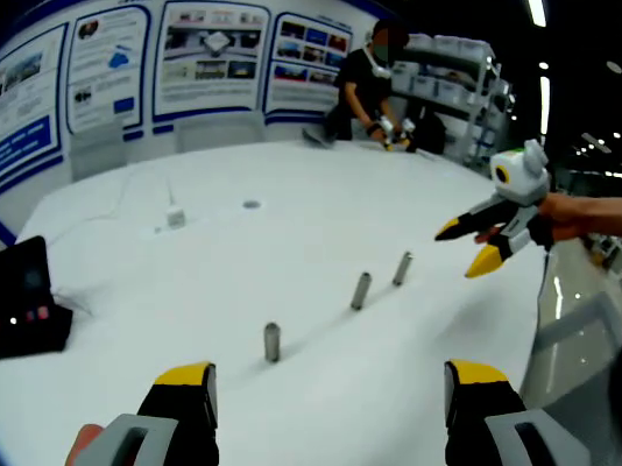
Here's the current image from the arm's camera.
Input: What is the Euclidean distance between the surface at (x=499, y=168) and the surface at (x=302, y=110)? Answer in centimeters.
Output: ~244.5 cm
Input: What is the Euclidean distance between the surface at (x=330, y=457) and the surface at (x=474, y=334)? Answer in centimeters.
Output: ~26.4 cm
Input: What is the Euclidean distance between the surface at (x=188, y=84) and the surface at (x=449, y=145)? Answer in centimeters.
Output: ~240.6 cm
Input: hey which is further back, the surface at (x=302, y=110) or the surface at (x=188, y=84)
Output: the surface at (x=302, y=110)
Input: Is the surface at (x=235, y=113) nearer the camera than the surface at (x=449, y=145) is?
Output: yes
Input: More than 20 cm between the camera and the surface at (x=474, y=334)?
Output: yes
Input: Ranking the surface at (x=330, y=457) and the surface at (x=499, y=168) by distance from the camera, which comes out farther?
Output: the surface at (x=499, y=168)
